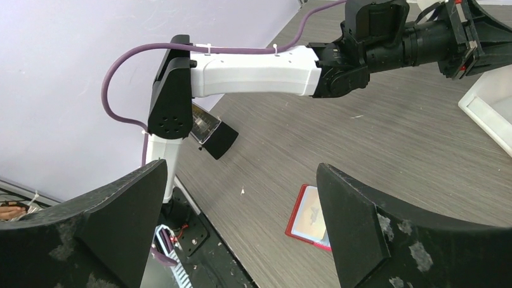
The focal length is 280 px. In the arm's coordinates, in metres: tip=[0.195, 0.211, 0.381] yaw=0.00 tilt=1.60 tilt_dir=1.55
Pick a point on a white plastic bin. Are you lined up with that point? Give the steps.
White plastic bin: at (485, 103)
Going straight down, the gripper lands: below the image
Offset right in the image: about 0.228 m
Offset up in the image: about 0.216 m
Image right, in the arm's axes = (cos(yaw), sin(yaw)) = (cos(0.00), sin(0.00)) = (1.000, 0.000)
Image up, in the arm's axes = (-sin(yaw), cos(yaw)) = (0.000, 1.000)
Move = offset right * image right + offset up * image up = 0.228 * (1.000, 0.000) + 0.216 * (0.000, 1.000) = (0.228, 0.216) m
Goal = tip + move = (0.195, 0.211) + (0.228, 0.216) = (0.423, 0.427) m
Distance to move = sqrt(0.228^2 + 0.216^2) = 0.314 m
Lined up (within 0.02 m)? 0.314 >= 0.02, so no
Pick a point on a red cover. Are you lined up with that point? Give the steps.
Red cover: at (318, 245)
Going straight down, the gripper lands: below the image
Offset right in the image: about -0.072 m
Offset up in the image: about 0.081 m
Image right, in the arm's axes = (cos(yaw), sin(yaw)) = (cos(0.00), sin(0.00)) = (1.000, 0.000)
Image up, in the arm's axes = (-sin(yaw), cos(yaw)) = (0.000, 1.000)
Move = offset right * image right + offset up * image up = -0.072 * (1.000, 0.000) + 0.081 * (0.000, 1.000) = (-0.072, 0.081) m
Goal = tip + move = (0.195, 0.211) + (-0.072, 0.081) = (0.123, 0.292) m
Distance to move = sqrt((-0.072)^2 + 0.081^2) = 0.108 m
Lined up (within 0.02 m)? 0.108 >= 0.02, so no
